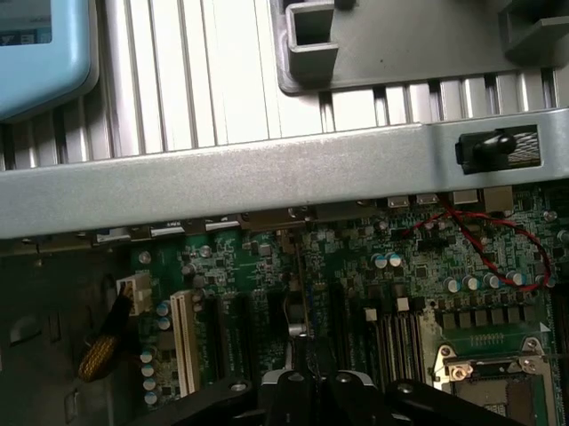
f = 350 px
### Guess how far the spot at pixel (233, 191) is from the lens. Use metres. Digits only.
0.084

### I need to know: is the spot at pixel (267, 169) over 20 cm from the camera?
no

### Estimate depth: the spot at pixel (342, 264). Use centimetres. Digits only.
23.3

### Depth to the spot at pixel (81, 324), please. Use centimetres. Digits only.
19.2

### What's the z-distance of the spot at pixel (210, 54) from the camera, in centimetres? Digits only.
25.3

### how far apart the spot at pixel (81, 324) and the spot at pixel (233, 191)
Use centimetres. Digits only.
16.1

